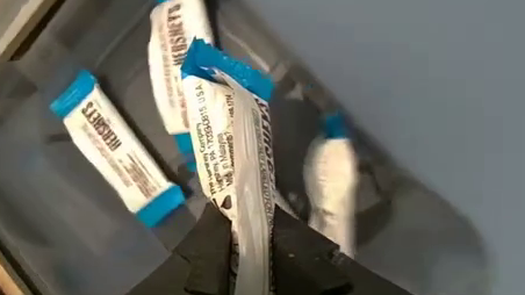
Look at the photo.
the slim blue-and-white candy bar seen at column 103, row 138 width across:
30mm
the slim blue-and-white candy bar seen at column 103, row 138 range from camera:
208mm
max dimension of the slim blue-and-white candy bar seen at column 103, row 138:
90mm
